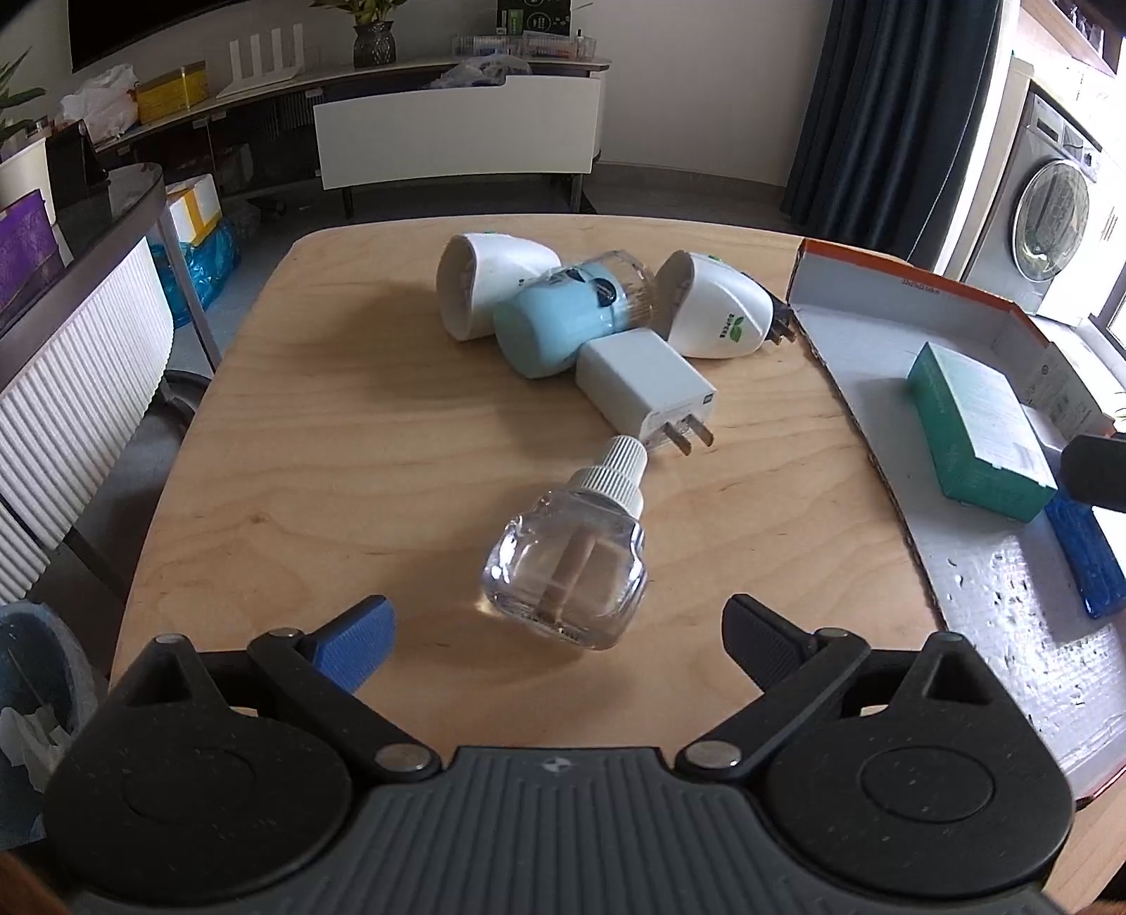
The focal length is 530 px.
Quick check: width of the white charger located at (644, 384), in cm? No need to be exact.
5 centimeters
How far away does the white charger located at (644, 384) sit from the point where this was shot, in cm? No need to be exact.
20 centimeters
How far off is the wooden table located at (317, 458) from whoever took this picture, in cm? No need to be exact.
20 centimeters
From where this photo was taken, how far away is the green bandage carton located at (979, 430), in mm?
195 millimeters
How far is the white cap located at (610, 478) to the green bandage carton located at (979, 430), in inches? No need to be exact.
8 inches
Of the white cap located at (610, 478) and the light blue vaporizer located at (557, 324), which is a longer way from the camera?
the light blue vaporizer
